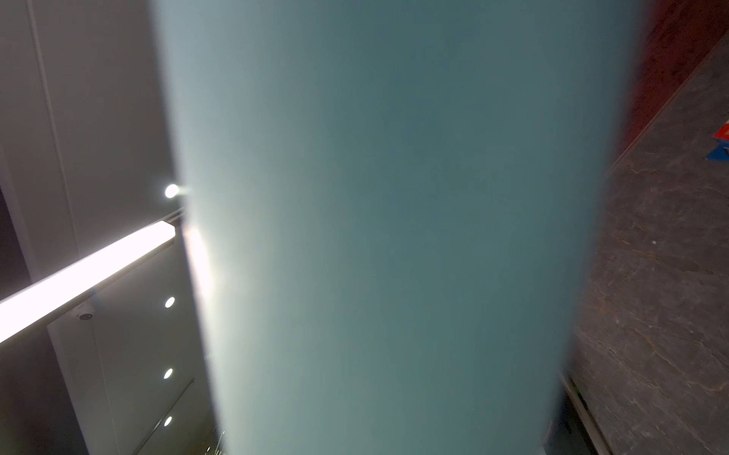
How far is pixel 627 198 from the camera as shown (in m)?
0.442

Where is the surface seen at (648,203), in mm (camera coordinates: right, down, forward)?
(458, -29, 404)

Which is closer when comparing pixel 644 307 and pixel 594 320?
pixel 644 307

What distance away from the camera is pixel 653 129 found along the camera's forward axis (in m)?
0.449

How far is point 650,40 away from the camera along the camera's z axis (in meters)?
0.464

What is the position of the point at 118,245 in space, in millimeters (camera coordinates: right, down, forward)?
(-576, 49, 608)

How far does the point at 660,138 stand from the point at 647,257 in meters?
0.203

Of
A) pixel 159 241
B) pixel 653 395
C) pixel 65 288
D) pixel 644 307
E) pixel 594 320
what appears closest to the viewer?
pixel 653 395

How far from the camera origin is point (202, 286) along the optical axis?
0.088m

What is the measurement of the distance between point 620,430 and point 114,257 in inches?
37.35

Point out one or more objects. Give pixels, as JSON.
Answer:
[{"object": "paper", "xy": [394, 197]}]

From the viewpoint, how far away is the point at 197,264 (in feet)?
0.288

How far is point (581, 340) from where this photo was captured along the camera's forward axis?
0.420m

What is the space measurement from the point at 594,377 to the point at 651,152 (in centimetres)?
36.2

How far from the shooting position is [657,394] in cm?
30.8

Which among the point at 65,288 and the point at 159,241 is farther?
the point at 159,241

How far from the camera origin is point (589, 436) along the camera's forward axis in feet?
1.168

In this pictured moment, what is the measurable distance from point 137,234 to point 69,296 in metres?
0.184
